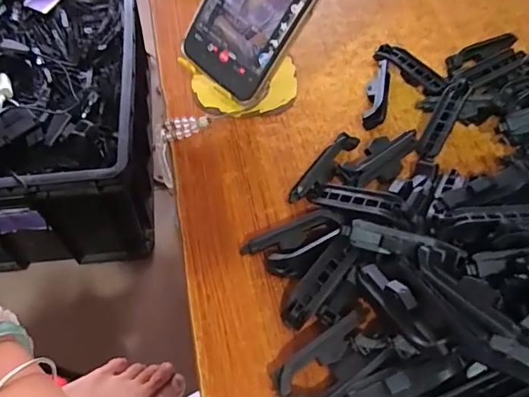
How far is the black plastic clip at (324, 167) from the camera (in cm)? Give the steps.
Opposite edges: (351, 135), (293, 203)
Actual size ≈ 6.7 cm
Size in the image = √((351 − 293)² + (203 − 135)²) = 89 px
Focal length ≈ 480 px
Depth = focal length × actual size / size in the image = 480 × 6.7 / 89 = 36.1 cm
